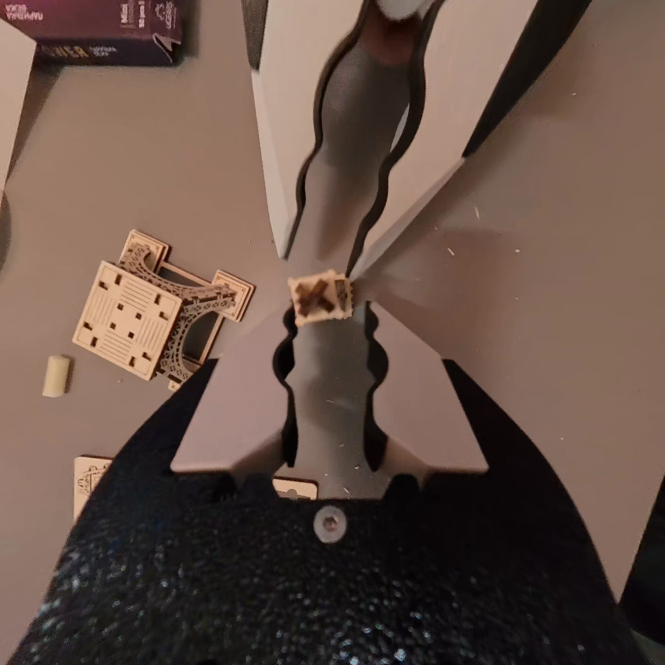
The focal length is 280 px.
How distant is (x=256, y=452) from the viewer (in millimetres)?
66

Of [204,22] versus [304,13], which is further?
[204,22]

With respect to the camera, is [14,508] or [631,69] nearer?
[631,69]

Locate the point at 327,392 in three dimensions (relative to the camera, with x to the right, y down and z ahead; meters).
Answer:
(-0.003, 0.039, 0.180)

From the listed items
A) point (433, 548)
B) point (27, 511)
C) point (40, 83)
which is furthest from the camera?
point (27, 511)

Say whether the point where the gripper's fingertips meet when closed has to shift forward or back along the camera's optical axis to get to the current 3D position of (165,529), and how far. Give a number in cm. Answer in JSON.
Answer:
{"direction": "back", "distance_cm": 10.1}

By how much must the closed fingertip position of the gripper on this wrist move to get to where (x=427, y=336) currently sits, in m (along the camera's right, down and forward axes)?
(0.059, 0.017, 0.021)

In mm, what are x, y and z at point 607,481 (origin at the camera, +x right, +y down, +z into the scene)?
(172, 93, 174)

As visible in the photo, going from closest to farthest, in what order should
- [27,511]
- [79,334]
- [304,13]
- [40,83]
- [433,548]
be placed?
[433,548] < [304,13] < [79,334] < [40,83] < [27,511]

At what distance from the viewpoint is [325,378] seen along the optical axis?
0.18 meters

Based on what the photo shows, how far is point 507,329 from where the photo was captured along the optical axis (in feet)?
0.56

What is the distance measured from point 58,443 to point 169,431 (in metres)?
0.20

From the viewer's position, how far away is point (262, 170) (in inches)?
6.70

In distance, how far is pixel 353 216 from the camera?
0.557ft

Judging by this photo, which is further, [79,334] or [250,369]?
[79,334]

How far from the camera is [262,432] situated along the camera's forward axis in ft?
0.23

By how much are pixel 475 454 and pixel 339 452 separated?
0.428 ft

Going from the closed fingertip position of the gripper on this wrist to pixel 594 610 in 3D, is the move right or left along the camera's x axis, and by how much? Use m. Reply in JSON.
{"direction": "right", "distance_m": 0.041}

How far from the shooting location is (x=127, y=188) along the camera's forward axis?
17.5 centimetres

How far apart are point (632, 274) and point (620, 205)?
41 millimetres

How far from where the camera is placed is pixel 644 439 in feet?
0.56

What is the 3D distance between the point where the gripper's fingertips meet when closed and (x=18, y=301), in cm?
21.1

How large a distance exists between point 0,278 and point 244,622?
0.863 ft

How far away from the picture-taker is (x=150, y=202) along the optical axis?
17.5cm

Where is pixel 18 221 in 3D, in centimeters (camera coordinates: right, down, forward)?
(-20.2, -7.1, 18.0)

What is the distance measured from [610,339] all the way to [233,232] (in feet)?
0.78

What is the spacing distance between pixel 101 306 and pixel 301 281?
0.11 metres
